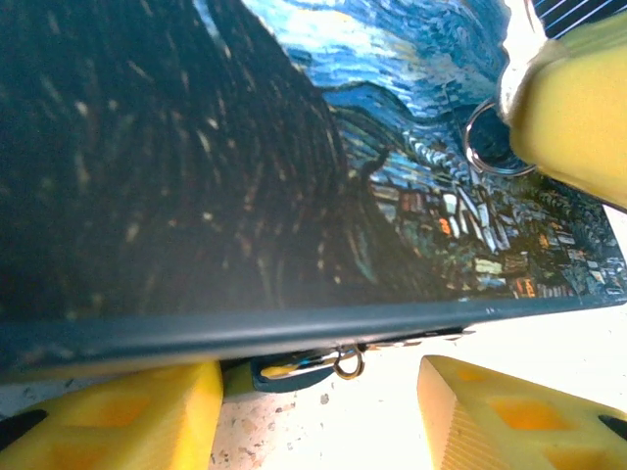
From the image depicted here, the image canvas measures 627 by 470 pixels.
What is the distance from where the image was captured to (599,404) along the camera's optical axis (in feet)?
0.217

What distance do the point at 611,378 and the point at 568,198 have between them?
239mm

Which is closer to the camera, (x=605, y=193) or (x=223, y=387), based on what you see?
(x=605, y=193)

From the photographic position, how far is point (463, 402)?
0.219 ft

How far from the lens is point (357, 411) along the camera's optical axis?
5.02 inches

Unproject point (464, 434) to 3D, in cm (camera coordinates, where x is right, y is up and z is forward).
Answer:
(2.6, -3.5, 6.6)

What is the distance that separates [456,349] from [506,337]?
4.7 cm

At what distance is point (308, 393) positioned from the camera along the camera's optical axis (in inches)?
4.70

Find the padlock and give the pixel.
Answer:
(345, 366)

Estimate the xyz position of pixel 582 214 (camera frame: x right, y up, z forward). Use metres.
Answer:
(0.069, 0.005, 0.097)

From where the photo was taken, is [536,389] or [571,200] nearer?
[536,389]

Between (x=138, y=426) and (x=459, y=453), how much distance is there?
0.183 ft

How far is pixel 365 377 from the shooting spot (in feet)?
0.443

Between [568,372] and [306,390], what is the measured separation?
7.47 inches

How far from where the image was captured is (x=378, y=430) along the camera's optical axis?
130 mm

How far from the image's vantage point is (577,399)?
67mm

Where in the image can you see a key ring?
(489, 138)

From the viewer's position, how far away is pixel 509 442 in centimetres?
5.6

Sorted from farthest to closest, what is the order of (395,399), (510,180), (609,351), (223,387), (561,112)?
(609,351), (395,399), (223,387), (510,180), (561,112)
